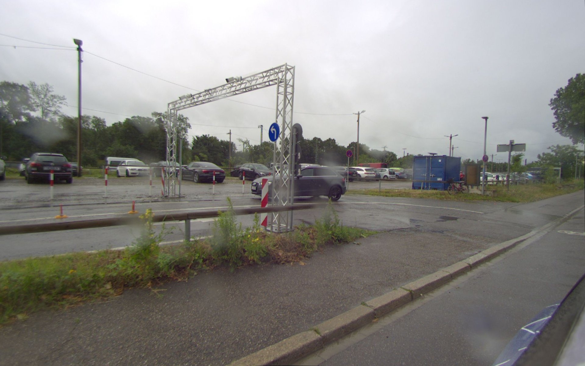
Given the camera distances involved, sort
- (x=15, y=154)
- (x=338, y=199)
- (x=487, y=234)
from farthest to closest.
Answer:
(x=15, y=154), (x=338, y=199), (x=487, y=234)

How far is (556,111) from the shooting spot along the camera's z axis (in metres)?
71.5

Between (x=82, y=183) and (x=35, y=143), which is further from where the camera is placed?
(x=35, y=143)

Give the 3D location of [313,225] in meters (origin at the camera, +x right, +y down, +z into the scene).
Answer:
(0.58, 1.02, 7.05)

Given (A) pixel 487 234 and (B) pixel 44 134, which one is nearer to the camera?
(A) pixel 487 234

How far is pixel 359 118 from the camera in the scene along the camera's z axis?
38.9 metres

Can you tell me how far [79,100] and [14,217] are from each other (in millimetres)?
15474

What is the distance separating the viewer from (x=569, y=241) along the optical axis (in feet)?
24.0

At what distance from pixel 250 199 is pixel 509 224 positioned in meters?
8.90

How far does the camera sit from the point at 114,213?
7.85 meters

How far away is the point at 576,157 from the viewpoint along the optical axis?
48884 millimetres

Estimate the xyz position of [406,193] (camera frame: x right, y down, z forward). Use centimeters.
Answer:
(694, 81, 1778)

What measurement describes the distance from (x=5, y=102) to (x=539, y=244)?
10312 cm

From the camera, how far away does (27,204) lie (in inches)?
351

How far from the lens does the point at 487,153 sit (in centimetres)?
1746

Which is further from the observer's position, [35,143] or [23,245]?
[35,143]

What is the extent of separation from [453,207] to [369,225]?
6708mm

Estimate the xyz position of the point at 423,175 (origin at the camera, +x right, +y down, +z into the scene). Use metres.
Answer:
(9.73, -0.26, 21.80)

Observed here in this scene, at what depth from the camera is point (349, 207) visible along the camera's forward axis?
11477 millimetres

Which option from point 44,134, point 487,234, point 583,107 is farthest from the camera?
point 44,134

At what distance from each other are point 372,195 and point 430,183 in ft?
19.4

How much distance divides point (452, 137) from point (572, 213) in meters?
50.2

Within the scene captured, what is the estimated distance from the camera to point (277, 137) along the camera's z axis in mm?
6703
